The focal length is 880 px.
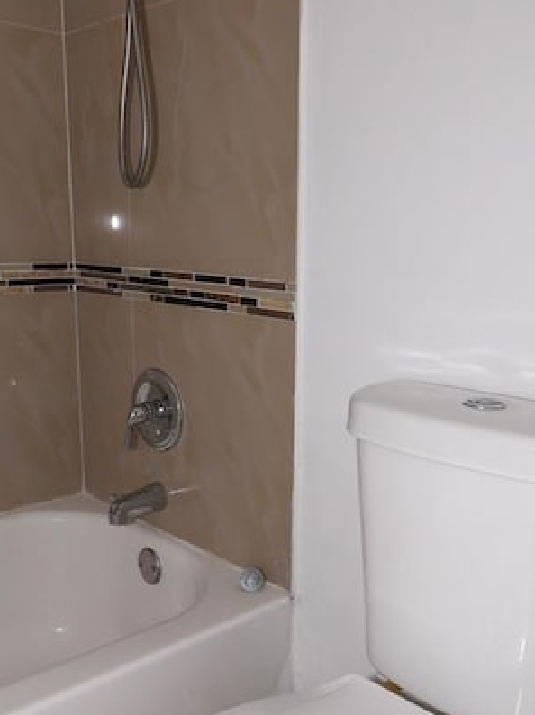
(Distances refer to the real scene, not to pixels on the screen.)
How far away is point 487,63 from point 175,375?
82cm

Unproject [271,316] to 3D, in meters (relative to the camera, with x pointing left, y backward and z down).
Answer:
(-0.01, -1.55, -0.07)

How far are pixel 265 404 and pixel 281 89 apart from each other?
51 centimetres

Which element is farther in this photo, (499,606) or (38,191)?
(38,191)

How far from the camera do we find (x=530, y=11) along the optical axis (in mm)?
1176

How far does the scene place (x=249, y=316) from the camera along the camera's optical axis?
5.22 ft

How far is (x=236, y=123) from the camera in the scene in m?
1.57

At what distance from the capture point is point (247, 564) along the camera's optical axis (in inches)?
65.1

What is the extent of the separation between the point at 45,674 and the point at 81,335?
931mm

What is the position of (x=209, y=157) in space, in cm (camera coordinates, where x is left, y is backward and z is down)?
(10, -162, -34)

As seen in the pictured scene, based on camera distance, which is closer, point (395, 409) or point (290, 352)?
point (395, 409)

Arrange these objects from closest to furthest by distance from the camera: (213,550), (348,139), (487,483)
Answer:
1. (487,483)
2. (348,139)
3. (213,550)

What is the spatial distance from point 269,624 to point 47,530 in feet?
2.13

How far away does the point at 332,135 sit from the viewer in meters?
1.43

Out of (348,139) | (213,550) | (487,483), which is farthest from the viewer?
(213,550)

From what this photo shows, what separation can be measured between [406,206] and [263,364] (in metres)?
0.39

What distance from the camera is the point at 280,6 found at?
1.48 metres

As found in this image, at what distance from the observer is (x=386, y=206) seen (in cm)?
136

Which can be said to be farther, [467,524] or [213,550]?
[213,550]

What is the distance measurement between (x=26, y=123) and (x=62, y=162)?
0.36 ft

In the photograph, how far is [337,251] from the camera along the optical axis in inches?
56.5

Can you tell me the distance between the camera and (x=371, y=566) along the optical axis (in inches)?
47.4

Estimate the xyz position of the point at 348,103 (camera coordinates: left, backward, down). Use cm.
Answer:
(-12, -140, -37)
